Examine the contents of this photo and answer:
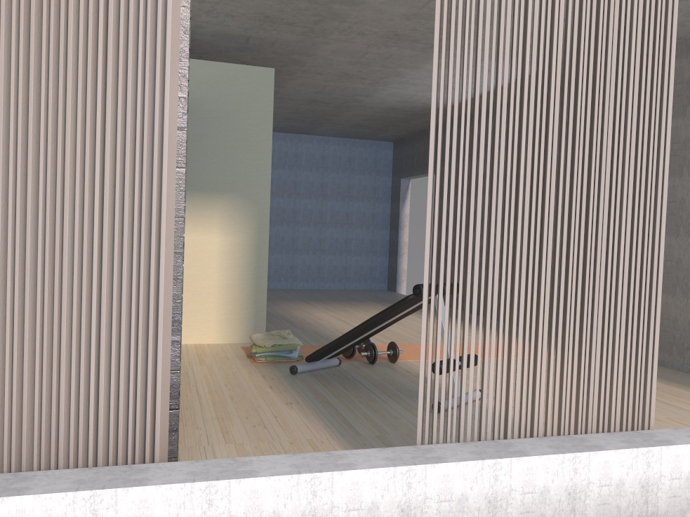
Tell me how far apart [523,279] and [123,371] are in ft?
4.97

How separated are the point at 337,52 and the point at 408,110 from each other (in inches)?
111

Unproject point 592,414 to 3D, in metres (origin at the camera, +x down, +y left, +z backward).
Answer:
(0.65, -1.03, -2.60)

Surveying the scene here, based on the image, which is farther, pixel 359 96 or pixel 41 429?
pixel 359 96

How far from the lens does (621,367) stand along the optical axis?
2611mm

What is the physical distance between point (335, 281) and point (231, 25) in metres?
6.64

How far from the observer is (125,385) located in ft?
6.73

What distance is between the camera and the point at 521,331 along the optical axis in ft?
8.08

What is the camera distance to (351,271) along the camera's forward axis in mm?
11489

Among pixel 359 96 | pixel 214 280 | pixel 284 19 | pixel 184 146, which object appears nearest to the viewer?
pixel 184 146

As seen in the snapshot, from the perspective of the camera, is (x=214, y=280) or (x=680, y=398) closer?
(x=680, y=398)

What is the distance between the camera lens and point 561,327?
2.51 metres

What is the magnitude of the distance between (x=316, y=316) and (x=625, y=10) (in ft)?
18.3

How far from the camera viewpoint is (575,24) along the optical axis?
246 cm

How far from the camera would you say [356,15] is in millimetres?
4922

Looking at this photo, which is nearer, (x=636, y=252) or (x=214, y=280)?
(x=636, y=252)

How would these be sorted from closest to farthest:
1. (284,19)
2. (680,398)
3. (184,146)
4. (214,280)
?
(184,146)
(680,398)
(284,19)
(214,280)

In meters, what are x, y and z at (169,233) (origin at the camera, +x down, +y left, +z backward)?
(-0.08, 0.59, -2.08)

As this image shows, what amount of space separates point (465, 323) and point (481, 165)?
2.00ft

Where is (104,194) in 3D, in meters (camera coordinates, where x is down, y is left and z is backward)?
(-0.20, 0.77, -1.99)

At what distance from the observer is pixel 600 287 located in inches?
101

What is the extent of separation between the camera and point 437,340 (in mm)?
2360

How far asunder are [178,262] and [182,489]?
0.97 m
